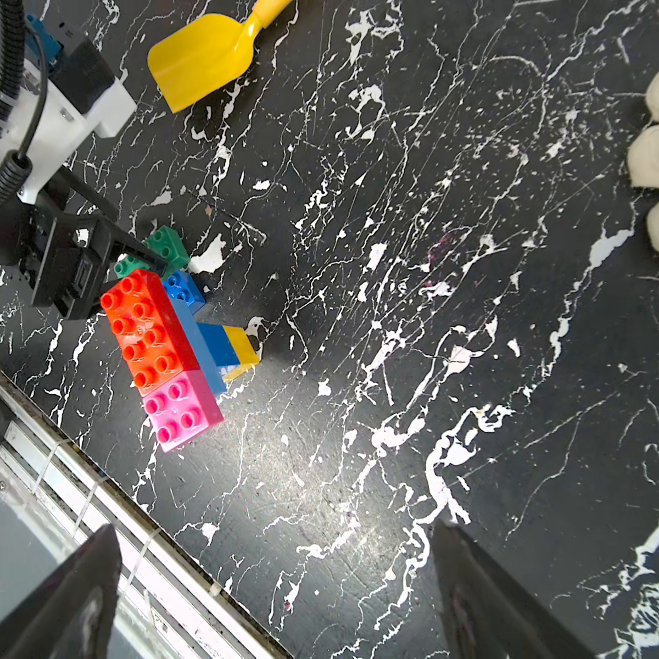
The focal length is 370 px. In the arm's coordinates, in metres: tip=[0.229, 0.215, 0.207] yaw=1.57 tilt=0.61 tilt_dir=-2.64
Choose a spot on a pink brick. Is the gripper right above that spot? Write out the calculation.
Pink brick: at (181, 413)
Spot straight below the gripper: (364, 422)
Error right in the image ≈ -0.084 m
Error up in the image ≈ 0.017 m
Image right, in the arm's axes = (cos(yaw), sin(yaw)) = (cos(1.57), sin(1.57)) = (0.001, 1.000)
Image up, in the arm's axes = (-sin(yaw), cos(yaw)) = (-1.000, 0.001)
Move = error right · image right + error up · image up = -0.084 · (0.001, 1.000) + 0.017 · (-1.000, 0.001) = (-0.017, -0.084) m
Goal = tip + move = (0.229, 0.215) + (-0.017, -0.084) = (0.212, 0.131) m
Length of the move = √((-0.017)² + (-0.084)²) = 0.086 m
Lined up (within 0.02 m)? 0.086 ≥ 0.02, so no
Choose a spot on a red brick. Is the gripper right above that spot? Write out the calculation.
Red brick: at (144, 331)
Spot straight below the gripper: (364, 422)
Error right in the image ≈ -0.112 m
Error up in the image ≈ 0.059 m
Image right, in the arm's axes = (cos(yaw), sin(yaw)) = (cos(1.57), sin(1.57)) = (0.001, 1.000)
Image up, in the arm's axes = (-sin(yaw), cos(yaw)) = (-1.000, 0.001)
Move = error right · image right + error up · image up = -0.112 · (0.001, 1.000) + 0.059 · (-1.000, 0.001) = (-0.059, -0.112) m
Goal = tip + move = (0.229, 0.215) + (-0.059, -0.112) = (0.170, 0.103) m
Length of the move = √((-0.059)² + (-0.112)²) = 0.127 m
Lined up (within 0.02 m)? 0.127 ≥ 0.02, so no
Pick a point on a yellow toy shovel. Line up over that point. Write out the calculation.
Yellow toy shovel: at (213, 56)
Spot straight below the gripper: (364, 422)
Error right in the image ≈ -0.121 m
Error up in the image ≈ 0.284 m
Image right, in the arm's axes = (cos(yaw), sin(yaw)) = (cos(1.57), sin(1.57)) = (0.001, 1.000)
Image up, in the arm's axes = (-sin(yaw), cos(yaw)) = (-1.000, 0.001)
Move = error right · image right + error up · image up = -0.121 · (0.001, 1.000) + 0.284 · (-1.000, 0.001) = (-0.284, -0.121) m
Goal = tip + move = (0.229, 0.215) + (-0.284, -0.121) = (-0.055, 0.094) m
Length of the move = √((-0.284)² + (-0.121)²) = 0.309 m
Already lined up (within 0.02 m)? 0.309 ≥ 0.02, so no
